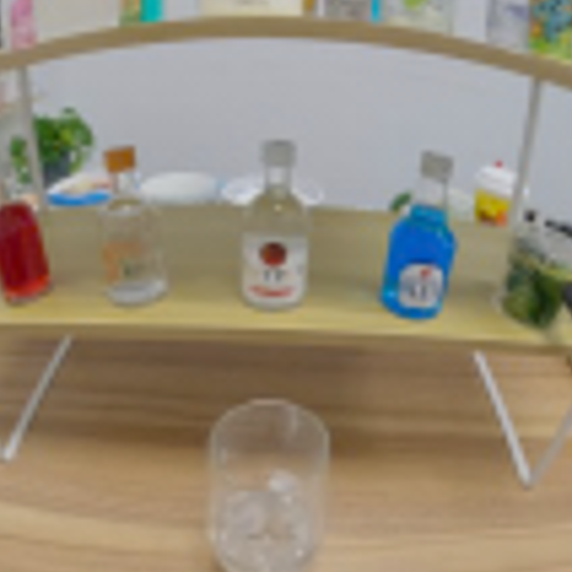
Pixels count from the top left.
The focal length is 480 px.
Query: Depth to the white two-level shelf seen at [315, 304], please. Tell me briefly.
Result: Roughly 29.5 cm from the viewpoint.
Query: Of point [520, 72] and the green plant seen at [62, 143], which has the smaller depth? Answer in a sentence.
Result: Point [520, 72] is the nearer one.
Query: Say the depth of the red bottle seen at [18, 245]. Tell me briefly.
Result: 27.0 cm from the camera.
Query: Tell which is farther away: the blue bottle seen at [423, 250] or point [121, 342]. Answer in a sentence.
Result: Point [121, 342] is more distant.
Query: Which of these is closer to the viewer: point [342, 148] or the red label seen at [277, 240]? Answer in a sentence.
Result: The red label seen at [277, 240] is closest.
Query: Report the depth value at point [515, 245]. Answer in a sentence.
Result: Its depth is about 27.9 cm.
